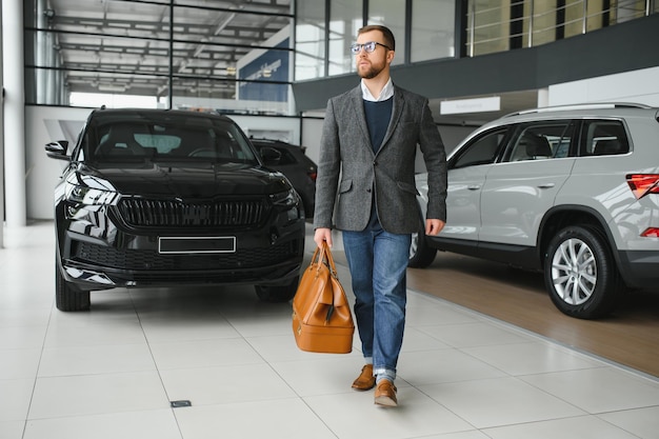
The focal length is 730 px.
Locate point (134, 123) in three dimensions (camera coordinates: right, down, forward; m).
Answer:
(-1.61, -0.79, 6.01)

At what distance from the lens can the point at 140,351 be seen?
14.4 feet

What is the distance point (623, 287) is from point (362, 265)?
2664mm

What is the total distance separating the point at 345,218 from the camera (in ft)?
11.4

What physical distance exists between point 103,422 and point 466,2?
37.6 feet

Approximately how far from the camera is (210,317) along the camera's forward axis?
5414mm

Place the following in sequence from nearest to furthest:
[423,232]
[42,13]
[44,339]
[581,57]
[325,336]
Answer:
[325,336] < [44,339] < [423,232] < [581,57] < [42,13]

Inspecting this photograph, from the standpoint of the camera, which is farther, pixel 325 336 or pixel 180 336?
pixel 180 336

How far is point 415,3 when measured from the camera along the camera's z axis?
553 inches

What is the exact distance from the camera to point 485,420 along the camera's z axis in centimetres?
331

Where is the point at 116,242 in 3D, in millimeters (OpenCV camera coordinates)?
(-1387, 151, 4750)

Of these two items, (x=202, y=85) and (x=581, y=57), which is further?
(x=202, y=85)

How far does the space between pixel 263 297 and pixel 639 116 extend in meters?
3.18

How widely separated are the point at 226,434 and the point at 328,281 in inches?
32.3

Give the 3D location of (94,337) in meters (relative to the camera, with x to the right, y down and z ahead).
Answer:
(-1.52, 0.76, 4.71)

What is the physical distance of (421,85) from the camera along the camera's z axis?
13.6 m

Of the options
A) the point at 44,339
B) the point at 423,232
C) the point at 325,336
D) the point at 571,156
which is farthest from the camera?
the point at 423,232

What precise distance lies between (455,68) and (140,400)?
10525 millimetres

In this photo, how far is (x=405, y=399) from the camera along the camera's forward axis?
3.60 m

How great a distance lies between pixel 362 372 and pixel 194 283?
1.61 metres

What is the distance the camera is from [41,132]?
15.6 m

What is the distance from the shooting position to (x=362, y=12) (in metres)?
15.5

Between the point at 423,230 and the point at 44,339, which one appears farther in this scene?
the point at 423,230
